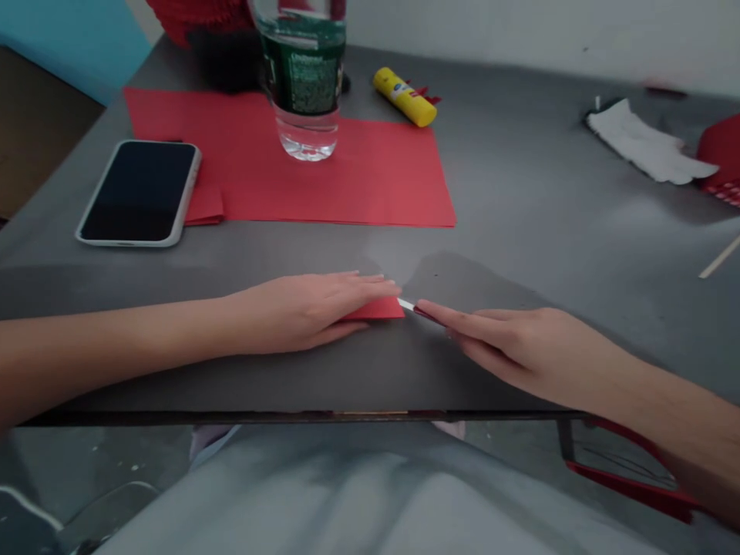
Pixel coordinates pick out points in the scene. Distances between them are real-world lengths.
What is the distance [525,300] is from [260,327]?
0.834ft

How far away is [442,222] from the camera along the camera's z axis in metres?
0.276

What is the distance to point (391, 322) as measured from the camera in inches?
8.34

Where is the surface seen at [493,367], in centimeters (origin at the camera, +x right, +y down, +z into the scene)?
(8.1, 7.8, 16.4)

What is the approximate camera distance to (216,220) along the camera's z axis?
220mm

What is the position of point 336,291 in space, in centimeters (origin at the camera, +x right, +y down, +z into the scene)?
(-2.4, 1.3, 16.7)

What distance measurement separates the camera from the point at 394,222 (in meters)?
0.263

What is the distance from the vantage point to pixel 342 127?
30.9cm

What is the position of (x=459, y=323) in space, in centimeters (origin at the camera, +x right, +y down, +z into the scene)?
(6.4, 4.4, 17.9)

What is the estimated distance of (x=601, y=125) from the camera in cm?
40.0

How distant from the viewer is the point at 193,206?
221 millimetres

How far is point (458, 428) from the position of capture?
43.6cm

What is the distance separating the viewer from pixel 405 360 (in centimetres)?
20.6
